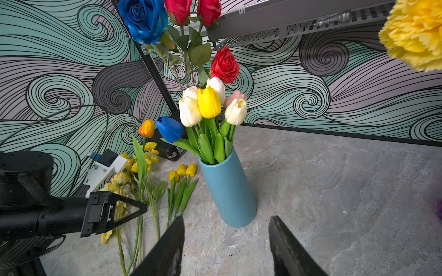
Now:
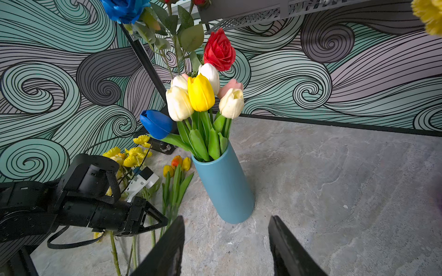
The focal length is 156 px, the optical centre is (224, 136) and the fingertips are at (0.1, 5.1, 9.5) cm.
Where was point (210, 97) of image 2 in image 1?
[217, 106]
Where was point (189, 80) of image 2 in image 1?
[199, 91]
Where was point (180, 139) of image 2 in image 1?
[189, 143]
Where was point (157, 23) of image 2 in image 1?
[172, 43]
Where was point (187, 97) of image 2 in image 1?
[197, 106]
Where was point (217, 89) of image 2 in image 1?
[223, 99]
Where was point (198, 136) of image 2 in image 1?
[206, 140]
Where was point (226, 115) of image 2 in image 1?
[231, 122]
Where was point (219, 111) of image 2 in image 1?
[225, 119]
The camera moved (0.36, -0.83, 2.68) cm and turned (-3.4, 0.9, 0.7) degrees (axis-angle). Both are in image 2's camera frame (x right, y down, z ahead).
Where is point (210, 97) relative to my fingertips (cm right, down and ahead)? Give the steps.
Match in image 1: (217, 106)
Lens distortion: small
Corrected for the turn = (217, 106) rotated by (3.4, -0.9, -0.7) degrees = (214, 96)
Parallax in x = 214 − 210 = 4 px, too small to triangulate
Estimated depth ≈ 20.4 cm
Right of the camera ≈ -1.9 cm
Down from the camera ≈ -4.8 cm
Offset = (right, down, depth) − fingertips = (-1.9, -4.8, 20.4) − (0.1, 5.1, 9.5) = (-2.0, -9.9, 10.9) cm
Between the fingers? no
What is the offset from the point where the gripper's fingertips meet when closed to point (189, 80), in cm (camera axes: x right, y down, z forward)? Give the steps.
Match in image 1: (199, 91)
Lens distortion: small
Corrected for the turn = (199, 91) rotated by (3.4, -0.9, -0.7) degrees = (195, 81)
Parallax in x = 195 − 189 = 6 px, too small to triangulate
Estimated depth ≈ 20.2 cm
Right of the camera ≈ -4.6 cm
Down from the camera ≈ -6.9 cm
Offset = (right, down, depth) − fingertips = (-4.6, -6.9, 20.2) − (0.1, 5.1, 9.5) = (-4.7, -12.0, 10.7) cm
Between the fingers? no
